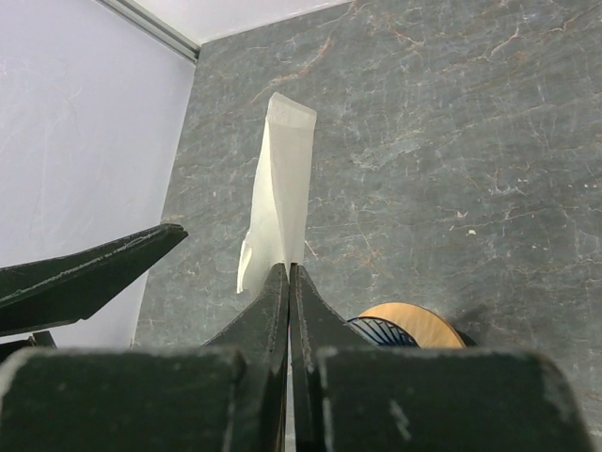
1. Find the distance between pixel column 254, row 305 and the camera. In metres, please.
0.104 m
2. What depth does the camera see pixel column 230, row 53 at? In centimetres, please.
79.8 cm
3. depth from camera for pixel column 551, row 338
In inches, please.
15.8 in
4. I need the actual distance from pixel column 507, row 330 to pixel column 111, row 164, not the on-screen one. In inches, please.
29.1 in
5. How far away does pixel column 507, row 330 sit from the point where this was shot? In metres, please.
0.425 m
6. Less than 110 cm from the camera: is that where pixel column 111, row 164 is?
yes
